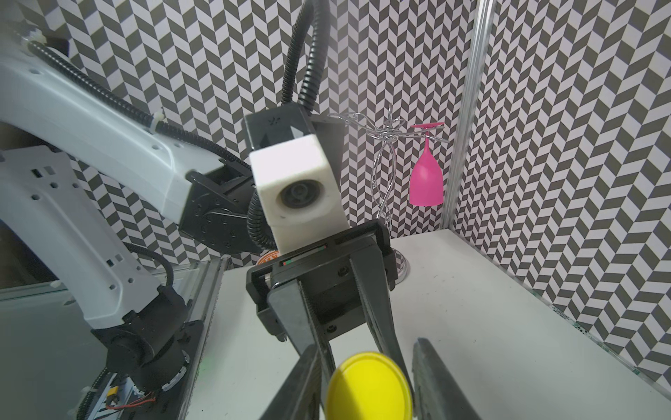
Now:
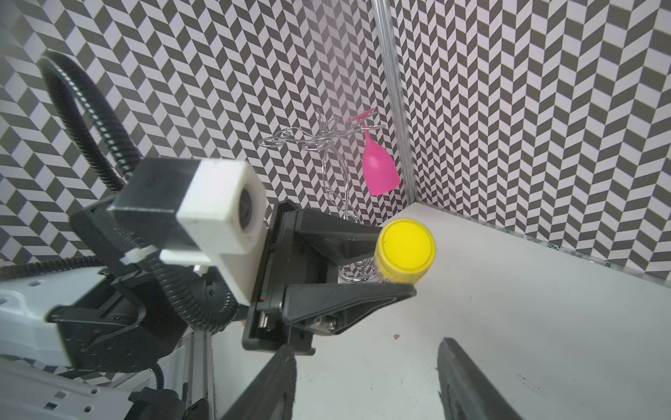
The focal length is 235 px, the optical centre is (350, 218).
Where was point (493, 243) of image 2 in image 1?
[515, 299]
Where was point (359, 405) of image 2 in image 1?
hidden
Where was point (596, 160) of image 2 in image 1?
[661, 256]
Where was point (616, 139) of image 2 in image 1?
out of view
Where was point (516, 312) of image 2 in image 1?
[517, 373]
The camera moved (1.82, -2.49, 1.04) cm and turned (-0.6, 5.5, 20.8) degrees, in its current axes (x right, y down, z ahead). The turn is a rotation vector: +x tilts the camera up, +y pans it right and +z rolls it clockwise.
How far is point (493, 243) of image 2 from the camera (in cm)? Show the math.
In image 1: (515, 299)
Lens distortion: small
Corrected for the turn = (515, 299) rotated by (0.6, -5.5, -20.8) degrees = (499, 236)
Disparity in y = 236 - 243 = -7 px, too small to triangulate
Depth by eye ~ 58.8 cm
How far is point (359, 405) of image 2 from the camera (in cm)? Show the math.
In image 1: hidden, so can't triangulate
Depth by eye ~ 36.3 cm
